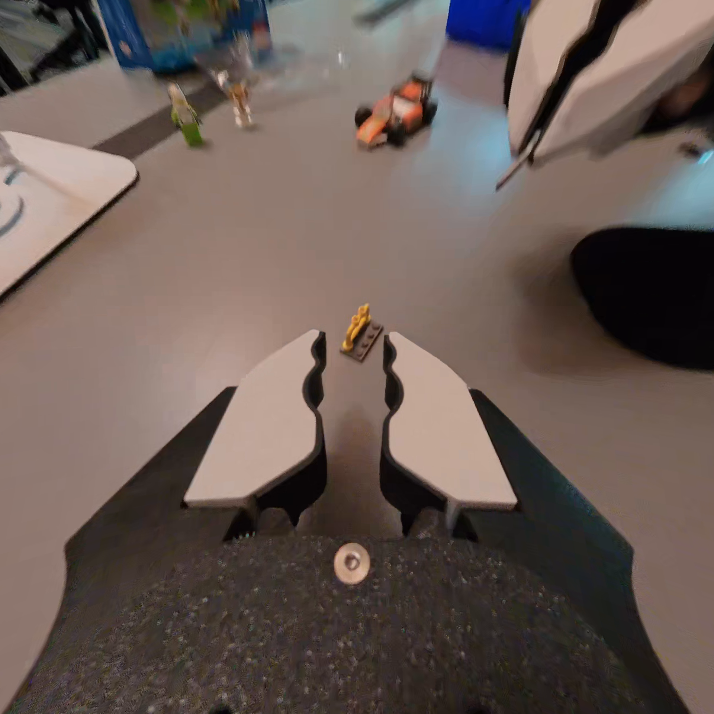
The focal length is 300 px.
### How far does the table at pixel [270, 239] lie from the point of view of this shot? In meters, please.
It's 0.241 m away.

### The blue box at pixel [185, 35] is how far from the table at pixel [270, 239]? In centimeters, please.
32.9 cm

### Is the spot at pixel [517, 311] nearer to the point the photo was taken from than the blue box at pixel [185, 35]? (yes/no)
Yes.

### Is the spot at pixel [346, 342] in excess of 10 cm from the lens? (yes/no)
Yes.

